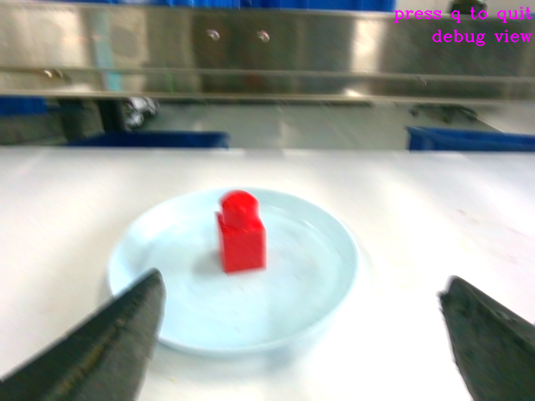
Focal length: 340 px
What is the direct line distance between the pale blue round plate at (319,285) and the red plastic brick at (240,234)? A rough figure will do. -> They're about 3 inches apart.
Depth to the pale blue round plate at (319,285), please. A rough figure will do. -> I'd say 10 inches.
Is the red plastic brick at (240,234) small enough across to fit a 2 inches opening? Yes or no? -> Yes.
